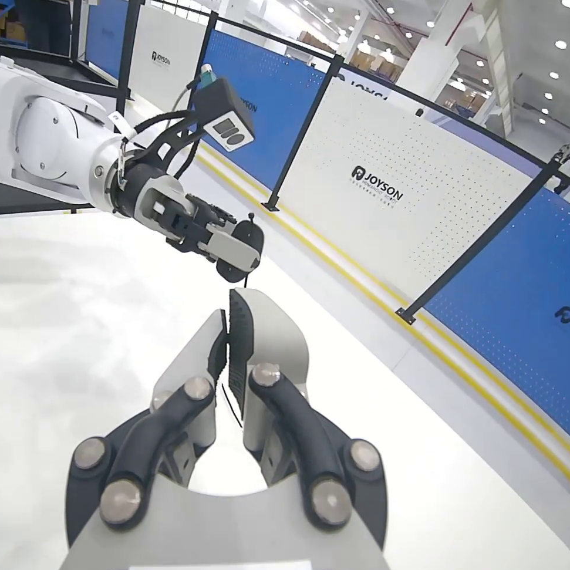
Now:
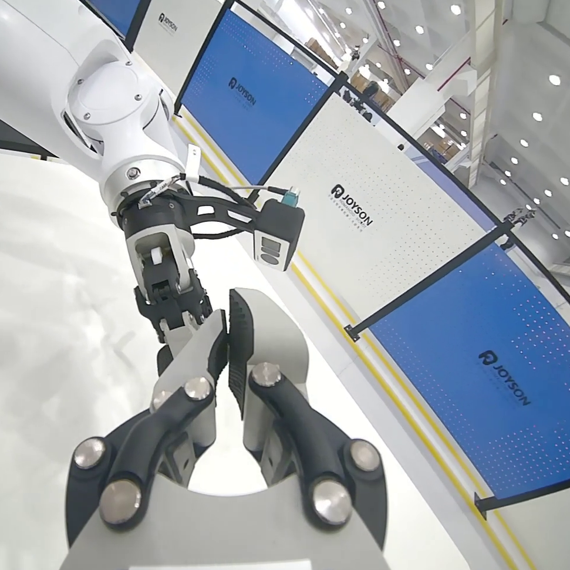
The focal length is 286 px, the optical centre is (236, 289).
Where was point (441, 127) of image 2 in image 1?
[459, 80]
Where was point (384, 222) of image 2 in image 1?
[415, 192]
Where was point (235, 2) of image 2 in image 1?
[219, 21]
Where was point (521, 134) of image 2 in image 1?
[548, 66]
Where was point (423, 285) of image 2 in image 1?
[474, 250]
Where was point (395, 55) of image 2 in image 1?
[392, 22]
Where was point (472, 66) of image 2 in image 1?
[475, 11]
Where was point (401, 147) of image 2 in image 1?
[419, 112]
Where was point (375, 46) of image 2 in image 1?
[369, 20]
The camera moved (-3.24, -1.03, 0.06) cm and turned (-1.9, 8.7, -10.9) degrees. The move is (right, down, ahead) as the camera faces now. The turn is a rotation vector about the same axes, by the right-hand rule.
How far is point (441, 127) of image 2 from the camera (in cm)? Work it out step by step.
Match in image 1: (459, 80)
Lens distortion: too large to triangulate
Estimated depth: about 482.0 cm
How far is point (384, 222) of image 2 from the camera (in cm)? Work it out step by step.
Match in image 1: (415, 192)
Lens distortion: too large to triangulate
Estimated depth: about 153.9 cm
